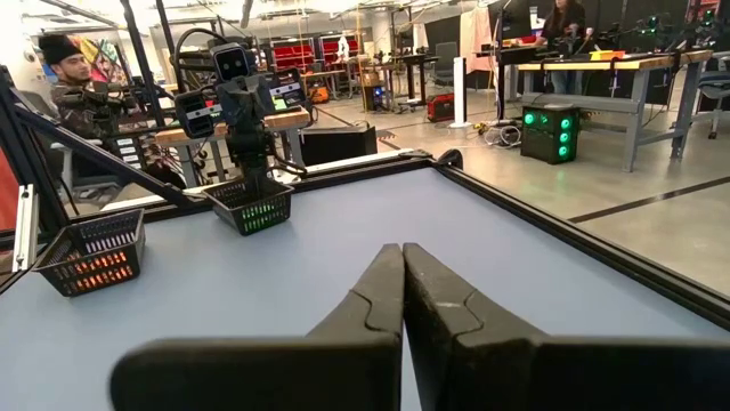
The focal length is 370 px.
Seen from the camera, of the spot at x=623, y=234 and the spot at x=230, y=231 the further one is the spot at x=623, y=234.
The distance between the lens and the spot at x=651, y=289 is 0.4 m.
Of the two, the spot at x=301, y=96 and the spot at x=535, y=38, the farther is the spot at x=535, y=38.
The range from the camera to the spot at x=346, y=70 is 4.6 m.
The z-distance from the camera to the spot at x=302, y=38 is 4.4 m.
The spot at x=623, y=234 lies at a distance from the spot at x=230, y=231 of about 2.1 m.
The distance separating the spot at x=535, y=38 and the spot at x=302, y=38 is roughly 2.5 m.
